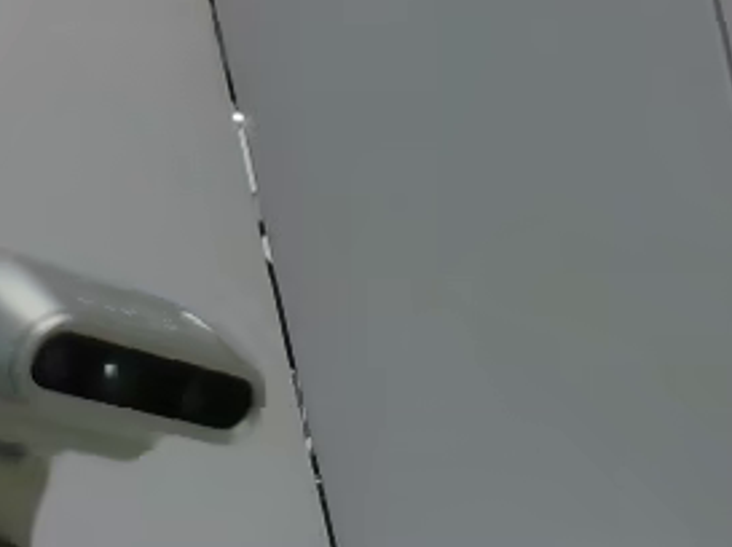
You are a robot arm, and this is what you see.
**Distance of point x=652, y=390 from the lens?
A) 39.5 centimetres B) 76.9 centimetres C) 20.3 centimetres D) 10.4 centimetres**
B

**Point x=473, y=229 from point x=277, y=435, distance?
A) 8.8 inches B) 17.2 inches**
A

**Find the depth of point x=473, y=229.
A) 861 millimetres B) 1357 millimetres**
A

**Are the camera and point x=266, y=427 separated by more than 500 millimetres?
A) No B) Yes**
B

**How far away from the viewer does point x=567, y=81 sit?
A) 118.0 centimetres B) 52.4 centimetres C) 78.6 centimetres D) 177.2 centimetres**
C

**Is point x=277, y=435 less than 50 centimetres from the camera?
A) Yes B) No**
B

